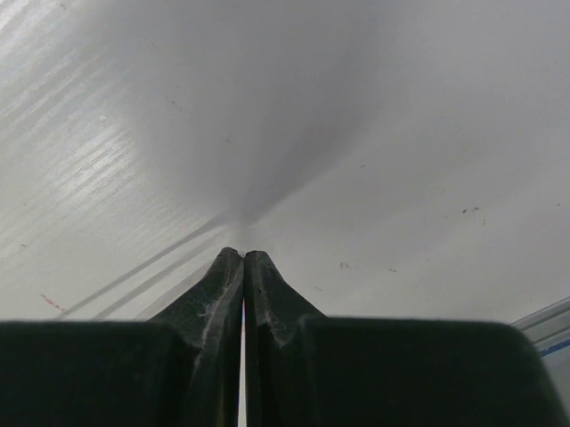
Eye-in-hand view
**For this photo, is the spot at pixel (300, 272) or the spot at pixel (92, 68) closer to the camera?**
spot at pixel (92, 68)

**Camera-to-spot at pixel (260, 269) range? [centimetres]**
12.6

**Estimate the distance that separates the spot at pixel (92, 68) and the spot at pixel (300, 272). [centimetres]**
12.7

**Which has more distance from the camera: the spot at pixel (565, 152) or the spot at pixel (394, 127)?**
spot at pixel (565, 152)

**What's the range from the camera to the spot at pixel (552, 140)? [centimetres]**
18.1

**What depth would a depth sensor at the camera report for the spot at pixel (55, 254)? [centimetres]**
14.6

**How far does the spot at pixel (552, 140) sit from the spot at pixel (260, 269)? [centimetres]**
14.8

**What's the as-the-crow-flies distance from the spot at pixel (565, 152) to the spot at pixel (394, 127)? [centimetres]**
9.4

